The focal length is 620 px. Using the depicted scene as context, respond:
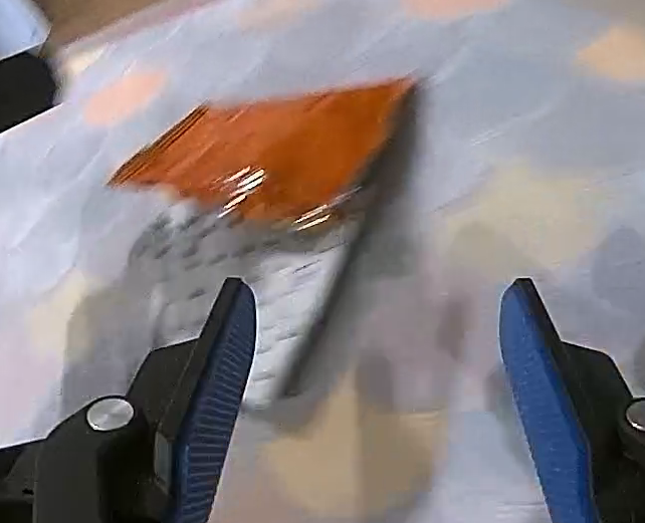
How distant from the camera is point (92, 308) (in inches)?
10.20

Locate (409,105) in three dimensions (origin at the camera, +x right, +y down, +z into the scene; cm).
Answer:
(3.5, -6.2, 24.1)

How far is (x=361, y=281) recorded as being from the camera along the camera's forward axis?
8.30 inches

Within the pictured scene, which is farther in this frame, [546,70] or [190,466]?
[546,70]

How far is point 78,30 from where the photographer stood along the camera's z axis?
2167mm

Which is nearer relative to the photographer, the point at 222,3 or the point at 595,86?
the point at 595,86

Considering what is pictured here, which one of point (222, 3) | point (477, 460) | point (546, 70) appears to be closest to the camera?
point (477, 460)

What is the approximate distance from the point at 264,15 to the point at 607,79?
0.188 metres

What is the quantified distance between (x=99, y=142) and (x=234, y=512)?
212 millimetres

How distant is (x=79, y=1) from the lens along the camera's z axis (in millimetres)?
2350

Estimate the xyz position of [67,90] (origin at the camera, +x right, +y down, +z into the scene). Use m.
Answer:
(-0.165, -0.102, 0.362)

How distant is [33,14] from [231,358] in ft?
8.583

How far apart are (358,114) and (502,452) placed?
0.428 feet

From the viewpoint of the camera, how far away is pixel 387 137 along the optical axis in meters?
0.237

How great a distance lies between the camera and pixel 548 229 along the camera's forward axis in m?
0.190

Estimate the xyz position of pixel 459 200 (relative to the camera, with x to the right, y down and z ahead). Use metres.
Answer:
(0.047, -0.021, 0.210)

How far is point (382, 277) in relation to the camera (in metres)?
0.208

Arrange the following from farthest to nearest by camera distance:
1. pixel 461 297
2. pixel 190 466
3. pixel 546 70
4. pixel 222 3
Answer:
pixel 222 3 > pixel 546 70 > pixel 461 297 > pixel 190 466

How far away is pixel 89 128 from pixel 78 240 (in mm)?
78

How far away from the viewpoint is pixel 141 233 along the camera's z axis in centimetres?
26.9

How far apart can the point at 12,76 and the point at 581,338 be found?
0.175m

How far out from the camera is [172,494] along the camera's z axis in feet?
0.247

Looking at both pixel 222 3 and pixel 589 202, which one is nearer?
pixel 589 202
